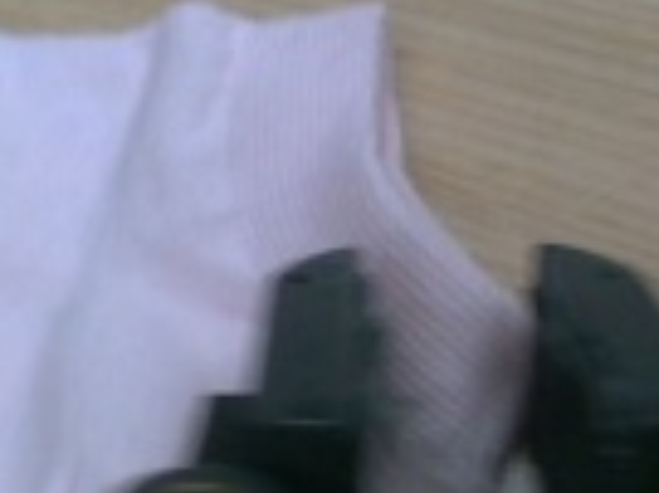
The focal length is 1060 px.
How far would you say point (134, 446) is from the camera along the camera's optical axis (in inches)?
3.73

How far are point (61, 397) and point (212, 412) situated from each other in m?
0.029

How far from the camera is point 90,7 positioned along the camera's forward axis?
0.155 m

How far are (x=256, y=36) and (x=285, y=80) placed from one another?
0.035 ft

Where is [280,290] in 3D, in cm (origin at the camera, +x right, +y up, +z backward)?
(-0.4, -0.4, -8.9)

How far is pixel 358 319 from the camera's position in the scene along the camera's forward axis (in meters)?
0.086

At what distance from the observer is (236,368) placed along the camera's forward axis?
0.097 metres

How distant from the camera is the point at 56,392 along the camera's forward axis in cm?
9.9

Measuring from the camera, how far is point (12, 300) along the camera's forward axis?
0.108 metres

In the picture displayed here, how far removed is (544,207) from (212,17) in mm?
47

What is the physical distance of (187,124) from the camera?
0.390 feet

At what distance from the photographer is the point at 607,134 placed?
130 mm

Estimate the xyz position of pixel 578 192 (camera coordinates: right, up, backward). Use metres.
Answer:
(0.030, 0.006, -0.126)

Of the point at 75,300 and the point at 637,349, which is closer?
the point at 637,349

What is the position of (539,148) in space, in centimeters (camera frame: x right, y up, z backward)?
(2.6, 1.2, -13.0)

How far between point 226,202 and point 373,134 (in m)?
0.017

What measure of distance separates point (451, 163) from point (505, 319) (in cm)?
3.9

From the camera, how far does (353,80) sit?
0.392ft
